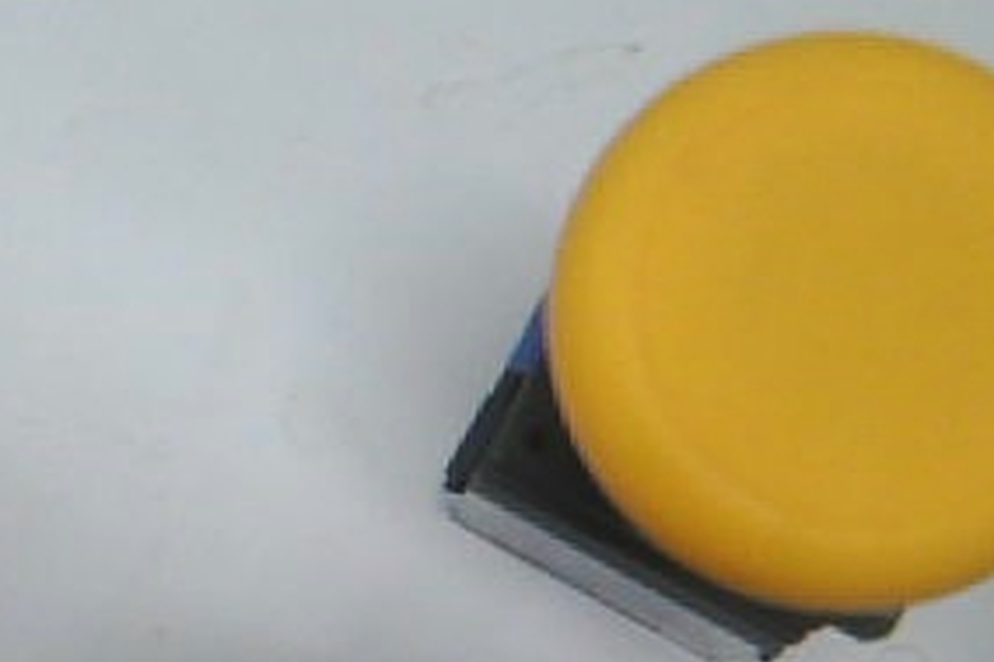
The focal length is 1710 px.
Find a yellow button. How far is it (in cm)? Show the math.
Position in the image: (848, 288)
Edge pixels: (845, 36), (845, 607)
Span in pixels = 607 - 36 = 571 px
Physical span: about 3.8 cm
Distance = focal length * physical span / span in pixels = 1710 * 3.8 / 571 = 11.4 cm
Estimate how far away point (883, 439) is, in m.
0.11
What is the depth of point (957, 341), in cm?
11.1
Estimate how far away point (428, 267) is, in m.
0.19
